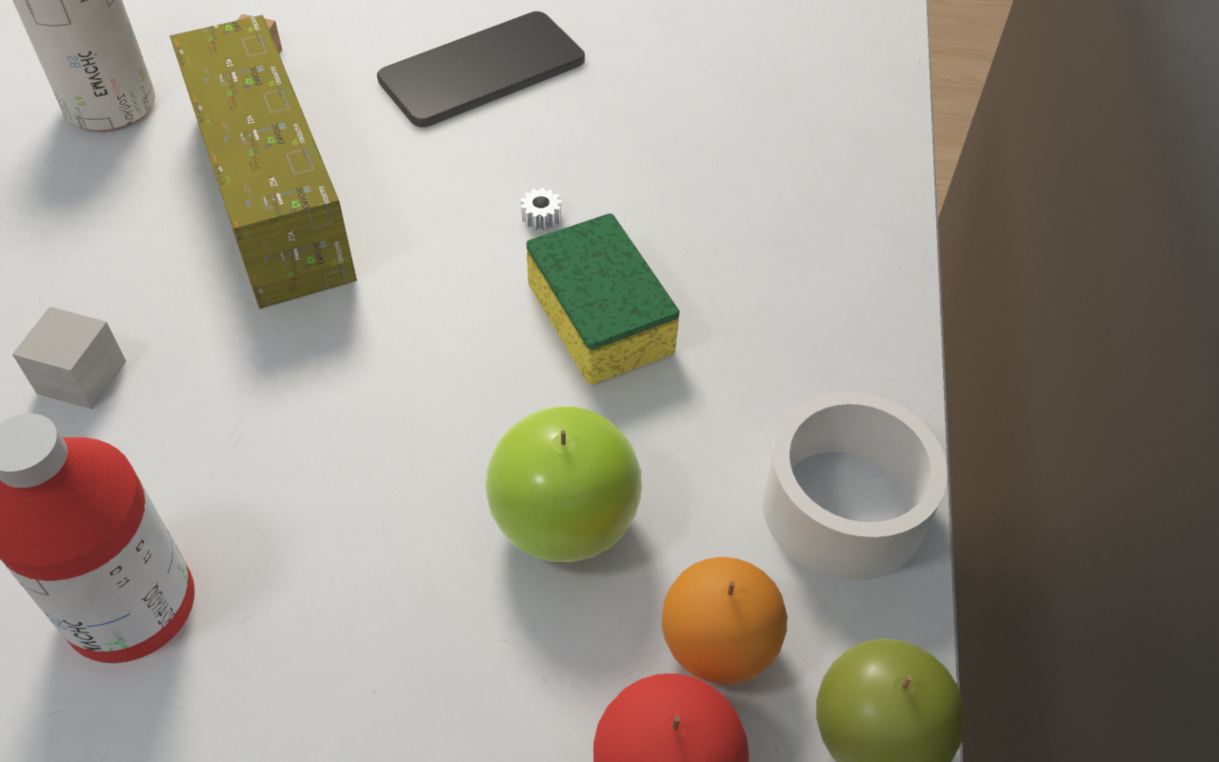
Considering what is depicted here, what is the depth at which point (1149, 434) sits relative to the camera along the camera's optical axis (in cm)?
65.7

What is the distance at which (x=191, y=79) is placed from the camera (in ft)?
2.53

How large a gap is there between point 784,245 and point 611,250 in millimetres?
133

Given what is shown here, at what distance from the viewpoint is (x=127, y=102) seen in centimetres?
83.2

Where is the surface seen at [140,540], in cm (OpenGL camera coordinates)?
(-22.1, -7.5, -55.0)

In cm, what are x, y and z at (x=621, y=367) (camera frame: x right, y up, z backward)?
(0.7, 0.8, -71.4)

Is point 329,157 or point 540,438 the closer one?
point 540,438

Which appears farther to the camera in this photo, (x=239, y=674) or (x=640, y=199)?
(x=640, y=199)

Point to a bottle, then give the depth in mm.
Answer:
(89, 542), 521 mm

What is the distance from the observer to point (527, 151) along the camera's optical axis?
2.763ft

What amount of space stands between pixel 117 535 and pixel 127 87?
0.42 metres

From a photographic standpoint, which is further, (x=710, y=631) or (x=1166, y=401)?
(x=1166, y=401)

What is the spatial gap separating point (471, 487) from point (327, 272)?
0.18m

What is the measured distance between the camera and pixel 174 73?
34.88 inches

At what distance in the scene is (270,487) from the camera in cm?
66.7

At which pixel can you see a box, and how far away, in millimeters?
(265, 161), 724 millimeters

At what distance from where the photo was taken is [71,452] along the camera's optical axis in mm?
521

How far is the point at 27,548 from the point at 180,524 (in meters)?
0.14

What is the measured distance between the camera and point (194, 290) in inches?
29.73
